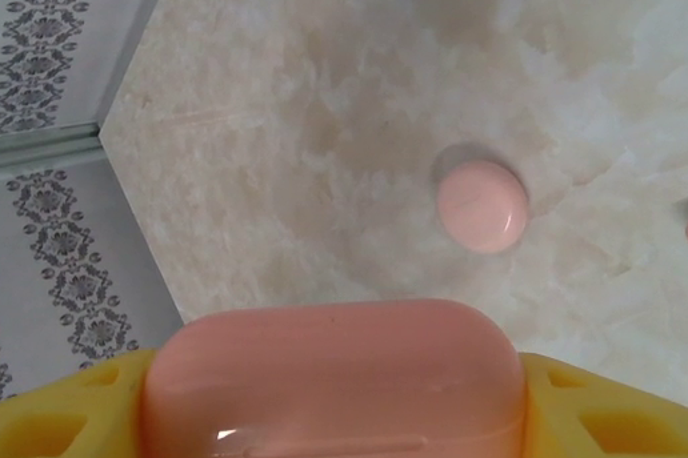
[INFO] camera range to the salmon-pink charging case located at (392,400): 2.8 inches.
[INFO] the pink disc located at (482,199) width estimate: 1.8 inches.
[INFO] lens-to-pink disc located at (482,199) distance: 10.3 inches.
